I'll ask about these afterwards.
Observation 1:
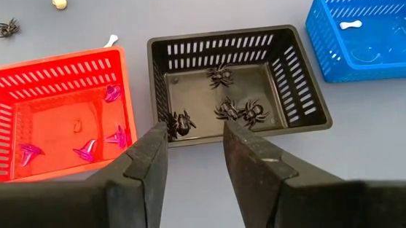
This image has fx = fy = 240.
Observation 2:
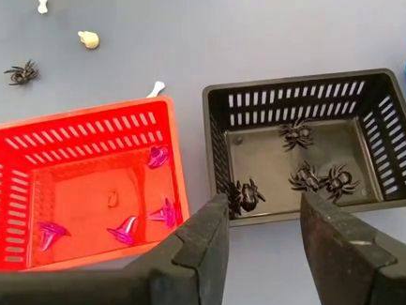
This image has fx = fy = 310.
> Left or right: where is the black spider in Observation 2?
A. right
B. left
B.
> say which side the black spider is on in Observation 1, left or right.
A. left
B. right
A.
